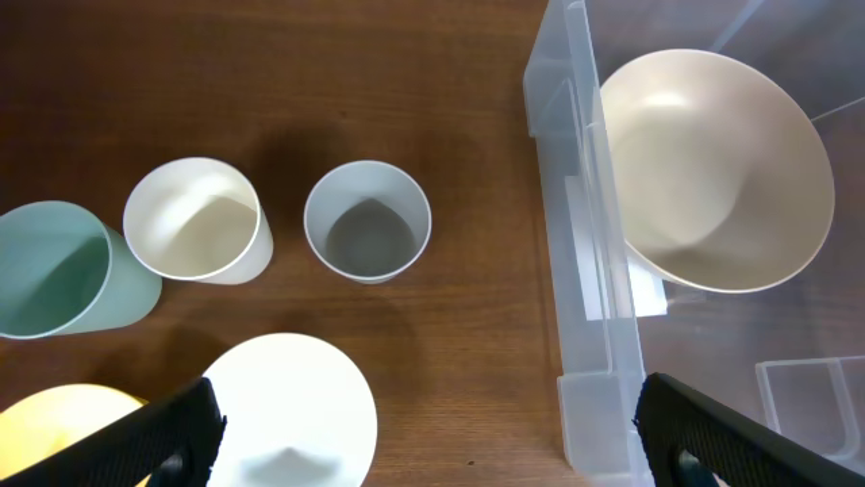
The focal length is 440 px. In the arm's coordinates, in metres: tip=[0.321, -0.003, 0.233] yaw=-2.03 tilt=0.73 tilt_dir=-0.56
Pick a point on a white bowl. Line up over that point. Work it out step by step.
White bowl: pixel (725, 187)
Where the gripper would land: (400, 377)
Offset right in the picture ≈ 0.273 m
Offset up in the picture ≈ 0.159 m
Picture right, in the arm's axes = (cos(yaw), sin(yaw)) = (cos(-2.03), sin(-2.03)) = (-0.443, -0.896)
Picture up, in the arm's axes = (-sin(yaw), cos(yaw)) = (0.896, -0.443)
Move = offset right × picture right + offset up × picture up = 0.273 × (-0.443, -0.896) + 0.159 × (0.896, -0.443) = (0.022, -0.315) m
New position = tip + move = (0.321, -0.003) + (0.022, -0.315) = (0.343, -0.318) m
Length of the move = √(0.022² + (-0.315)²) = 0.316 m
Lined up before the move (within 0.02 m)? 0.316 ≥ 0.02, so no
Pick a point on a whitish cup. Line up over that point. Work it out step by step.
Whitish cup: pixel (196, 230)
Where the gripper would land: (400, 377)
Offset right in the picture ≈ -0.154 m
Offset up in the picture ≈ 0.101 m
Picture right, in the arm's axes = (cos(yaw), sin(yaw)) = (cos(-2.03), sin(-2.03)) = (-0.443, -0.896)
Picture up, in the arm's axes = (-sin(yaw), cos(yaw)) = (0.896, -0.443)
Move = offset right × picture right + offset up × picture up = -0.154 × (-0.443, -0.896) + 0.101 × (0.896, -0.443) = (0.159, 0.093) m
New position = tip + move = (0.321, -0.003) + (0.159, 0.093) = (0.480, 0.090) m
Length of the move = √(0.159² + 0.093²) = 0.184 m
Lined up before the move (within 0.02 m)? 0.184 ≥ 0.02, so no
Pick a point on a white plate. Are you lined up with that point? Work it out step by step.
White plate: pixel (289, 384)
Where the gripper would land: (400, 377)
Offset right in the picture ≈ -0.077 m
Offset up in the picture ≈ -0.006 m
Picture right, in the arm's axes = (cos(yaw), sin(yaw)) = (cos(-2.03), sin(-2.03)) = (-0.443, -0.896)
Picture up, in the arm's axes = (-sin(yaw), cos(yaw)) = (0.896, -0.443)
Move = offset right × picture right + offset up × picture up = -0.077 × (-0.443, -0.896) + (-0.006) × (0.896, -0.443) = (0.029, 0.072) m
New position = tip + move = (0.321, -0.003) + (0.029, 0.072) = (0.350, 0.069) m
Length of the move = √(0.029² + 0.072²) = 0.078 m
Lined up (within 0.02 m)? 0.078 ≥ 0.02, so no
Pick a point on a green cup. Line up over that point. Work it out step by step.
Green cup: pixel (79, 288)
Where the gripper would land: (400, 377)
Offset right in the picture ≈ -0.231 m
Offset up in the picture ≈ 0.056 m
Picture right, in the arm's axes = (cos(yaw), sin(yaw)) = (cos(-2.03), sin(-2.03)) = (-0.443, -0.896)
Picture up, in the arm's axes = (-sin(yaw), cos(yaw)) = (0.896, -0.443)
Move = offset right × picture right + offset up × picture up = -0.231 × (-0.443, -0.896) + 0.056 × (0.896, -0.443) = (0.153, 0.182) m
New position = tip + move = (0.321, -0.003) + (0.153, 0.182) = (0.474, 0.179) m
Length of the move = √(0.153² + 0.182²) = 0.238 m
Lined up before the move (within 0.02 m)? 0.238 ≥ 0.02, so no
